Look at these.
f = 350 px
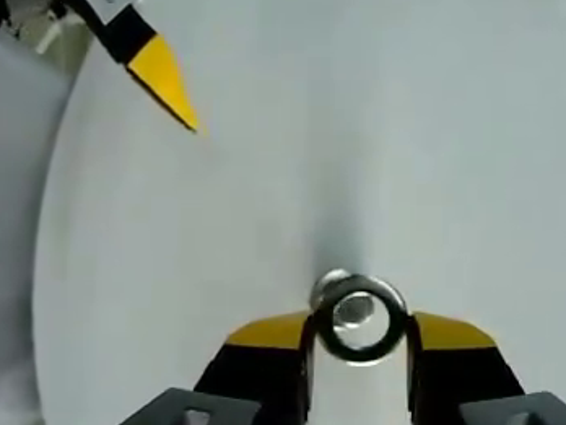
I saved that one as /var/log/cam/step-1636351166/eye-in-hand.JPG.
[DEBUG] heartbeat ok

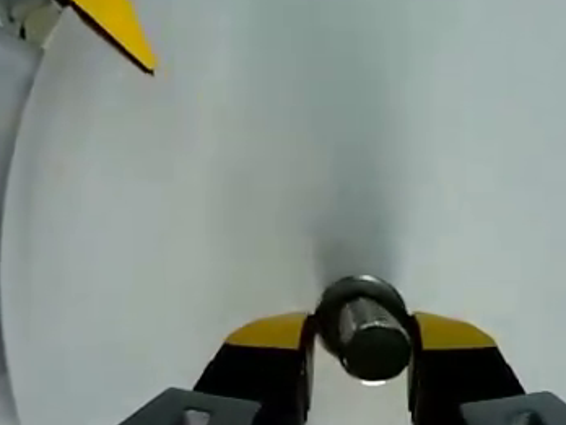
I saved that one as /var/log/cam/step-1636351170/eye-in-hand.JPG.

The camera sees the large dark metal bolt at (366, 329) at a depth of 0.08m.
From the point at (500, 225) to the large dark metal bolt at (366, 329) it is 0.10m.
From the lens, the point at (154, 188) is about 0.17m away.
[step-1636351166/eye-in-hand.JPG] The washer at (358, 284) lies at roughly 0.12m from the camera.
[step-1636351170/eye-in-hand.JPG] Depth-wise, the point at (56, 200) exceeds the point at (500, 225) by 0.04m.
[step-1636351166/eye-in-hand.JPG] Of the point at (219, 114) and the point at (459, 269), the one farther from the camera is the point at (219, 114).
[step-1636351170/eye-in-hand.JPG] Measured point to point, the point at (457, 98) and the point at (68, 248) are 0.23m apart.
